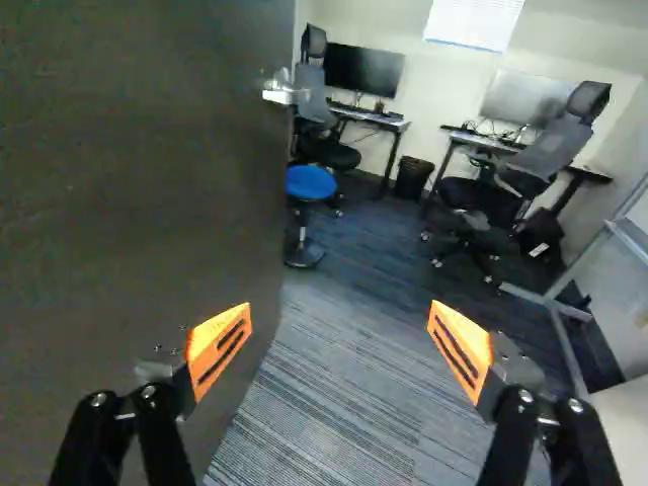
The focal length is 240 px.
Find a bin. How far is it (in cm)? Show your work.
Pixel: (412, 176)
Endpoints: (397, 175), (425, 182)
Span in pixels = sqrt((425 - 397)^2 + (182 - 175)^2) = 29 px
Physical span: about 32.7 cm
Distance from the camera = focal length * physical span / span in pixels = 240 * 32.7 / 29 = 270.6 cm
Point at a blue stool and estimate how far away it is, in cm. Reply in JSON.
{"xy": [310, 183], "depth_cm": 128.2}
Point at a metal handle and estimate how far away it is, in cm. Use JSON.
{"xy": [287, 95], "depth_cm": 51.8}
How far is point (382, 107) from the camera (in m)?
2.621
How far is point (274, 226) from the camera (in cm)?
79.5
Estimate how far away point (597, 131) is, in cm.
207.1
